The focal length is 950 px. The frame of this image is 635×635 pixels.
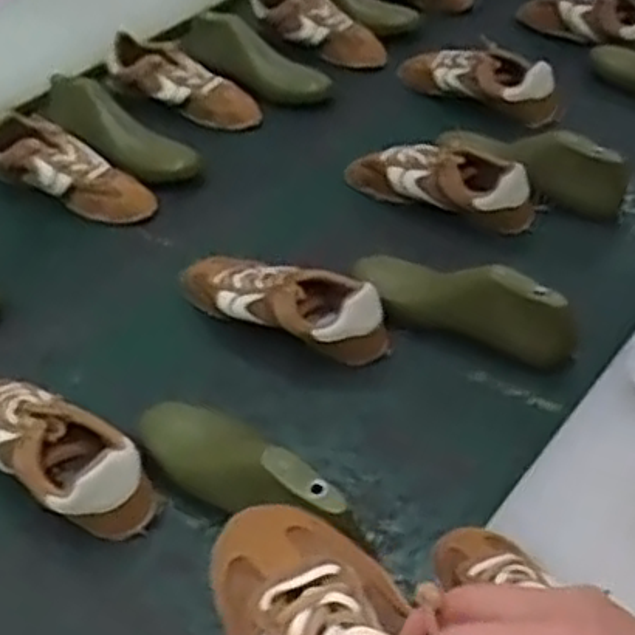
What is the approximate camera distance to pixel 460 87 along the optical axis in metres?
1.26

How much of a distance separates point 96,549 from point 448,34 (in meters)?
0.99

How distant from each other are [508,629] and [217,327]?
25.45 inches

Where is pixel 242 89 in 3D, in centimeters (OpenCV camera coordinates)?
(-9.4, -29.3, 127.7)

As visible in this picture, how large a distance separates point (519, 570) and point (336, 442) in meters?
0.26

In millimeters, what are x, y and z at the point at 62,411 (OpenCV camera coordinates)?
(-203, 76, 782)

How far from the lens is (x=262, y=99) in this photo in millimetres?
1333

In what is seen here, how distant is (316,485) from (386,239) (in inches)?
18.21

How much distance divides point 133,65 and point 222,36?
12.2cm

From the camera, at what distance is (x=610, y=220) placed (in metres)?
1.07

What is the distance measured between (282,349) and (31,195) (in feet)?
1.46

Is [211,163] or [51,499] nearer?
[51,499]

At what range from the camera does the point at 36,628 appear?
70.2 cm

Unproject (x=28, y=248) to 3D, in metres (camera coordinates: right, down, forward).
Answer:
(-0.321, -0.075, 1.114)

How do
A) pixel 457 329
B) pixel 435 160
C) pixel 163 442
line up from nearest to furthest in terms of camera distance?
pixel 163 442, pixel 457 329, pixel 435 160

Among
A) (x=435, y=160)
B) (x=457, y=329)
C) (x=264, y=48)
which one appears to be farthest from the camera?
(x=264, y=48)

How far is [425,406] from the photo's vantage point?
0.85m

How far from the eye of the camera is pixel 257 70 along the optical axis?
1.32 metres

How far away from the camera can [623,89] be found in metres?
1.30

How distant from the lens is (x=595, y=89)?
1.28 m

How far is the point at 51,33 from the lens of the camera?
158.7cm

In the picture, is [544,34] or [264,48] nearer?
[264,48]

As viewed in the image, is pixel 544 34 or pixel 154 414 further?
pixel 544 34
